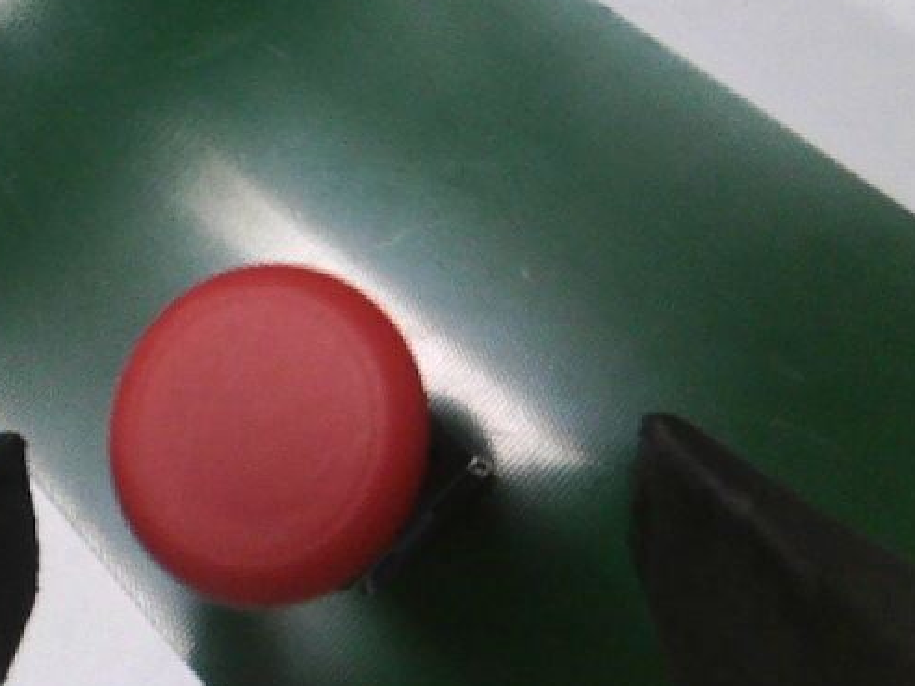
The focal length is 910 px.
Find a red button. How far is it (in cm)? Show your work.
Pixel: (268, 429)
Opposite edges: (269, 266), (269, 605)
Span in pixels = 605 − 266 = 339 px
True span ≈ 3.4 cm
Depth = focal length × true span ÷ span in pixels = 910 × 3.4 ÷ 339 = 9.1 cm
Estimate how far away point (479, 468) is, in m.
0.169
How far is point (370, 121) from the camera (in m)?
0.193
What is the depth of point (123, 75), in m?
0.209
